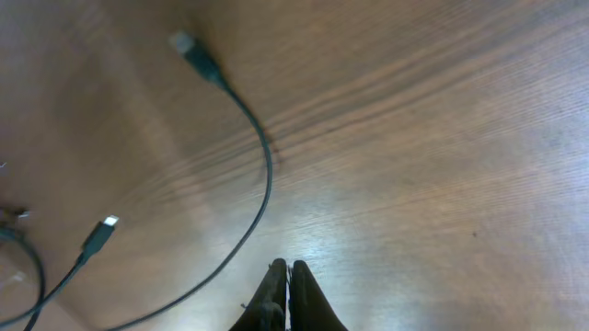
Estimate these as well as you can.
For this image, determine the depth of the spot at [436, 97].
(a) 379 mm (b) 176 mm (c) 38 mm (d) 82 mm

b

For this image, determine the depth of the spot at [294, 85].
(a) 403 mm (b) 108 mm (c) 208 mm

c

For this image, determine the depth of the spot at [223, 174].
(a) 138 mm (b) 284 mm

b

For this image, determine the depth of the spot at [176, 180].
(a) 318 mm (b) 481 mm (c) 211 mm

a

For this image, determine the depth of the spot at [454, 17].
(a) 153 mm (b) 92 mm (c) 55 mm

a

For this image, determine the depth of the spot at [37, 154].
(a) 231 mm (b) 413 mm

b

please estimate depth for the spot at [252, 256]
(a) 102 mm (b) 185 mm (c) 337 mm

c

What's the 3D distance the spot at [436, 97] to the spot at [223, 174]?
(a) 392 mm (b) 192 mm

b

